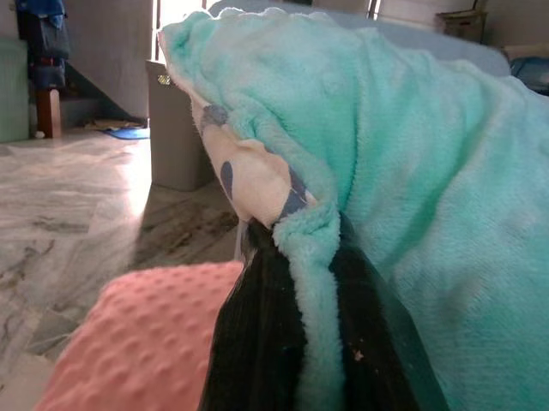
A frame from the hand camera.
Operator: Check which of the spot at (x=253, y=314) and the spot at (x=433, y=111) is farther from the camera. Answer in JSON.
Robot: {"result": "spot at (x=433, y=111)"}
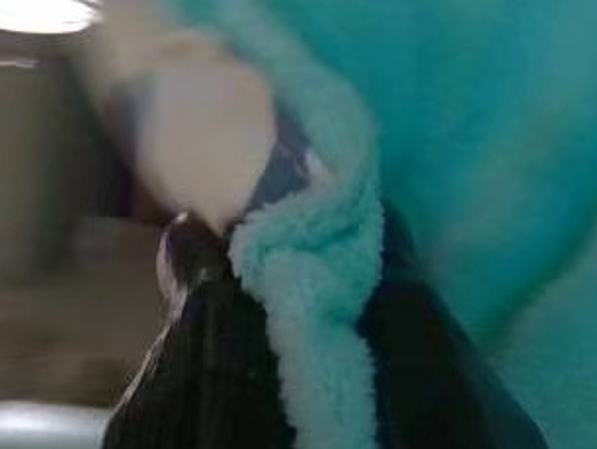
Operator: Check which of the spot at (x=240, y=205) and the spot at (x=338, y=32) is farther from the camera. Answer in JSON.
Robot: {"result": "spot at (x=338, y=32)"}
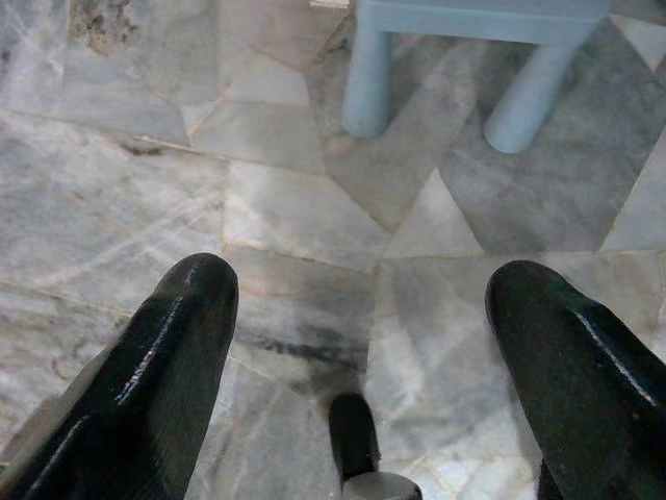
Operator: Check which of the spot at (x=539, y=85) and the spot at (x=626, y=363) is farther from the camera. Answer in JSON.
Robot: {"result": "spot at (x=539, y=85)"}
